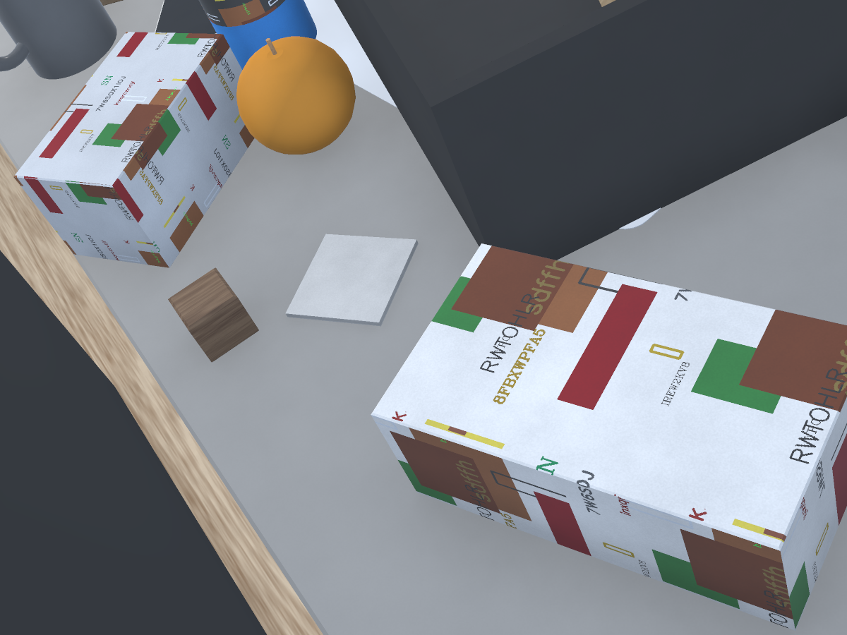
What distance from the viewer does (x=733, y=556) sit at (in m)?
0.428

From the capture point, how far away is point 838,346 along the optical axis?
0.449 m

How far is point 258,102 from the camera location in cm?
67.9

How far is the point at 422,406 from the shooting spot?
49.1 centimetres

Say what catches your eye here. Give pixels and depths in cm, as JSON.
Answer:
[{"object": "block", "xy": [213, 315], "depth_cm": 61.6}, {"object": "tile", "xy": [352, 279], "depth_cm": 63.7}]

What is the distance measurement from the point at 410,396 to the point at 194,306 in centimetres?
17.2

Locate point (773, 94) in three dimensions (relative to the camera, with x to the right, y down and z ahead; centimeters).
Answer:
(16.7, -10.6, 58.0)

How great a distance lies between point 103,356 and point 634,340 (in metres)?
1.558

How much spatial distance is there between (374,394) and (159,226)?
0.179 metres

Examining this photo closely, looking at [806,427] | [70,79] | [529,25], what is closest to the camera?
[806,427]

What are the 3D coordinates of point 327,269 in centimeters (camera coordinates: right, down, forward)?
(-5.1, -2.6, 64.8)

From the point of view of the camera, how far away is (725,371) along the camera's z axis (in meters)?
0.457

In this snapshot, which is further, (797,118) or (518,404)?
(797,118)

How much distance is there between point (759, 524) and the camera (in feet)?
1.357

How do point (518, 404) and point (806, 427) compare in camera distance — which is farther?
point (518, 404)

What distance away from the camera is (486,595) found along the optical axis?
0.501 meters

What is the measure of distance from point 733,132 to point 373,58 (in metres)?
0.228

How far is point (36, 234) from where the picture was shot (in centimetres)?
218.0
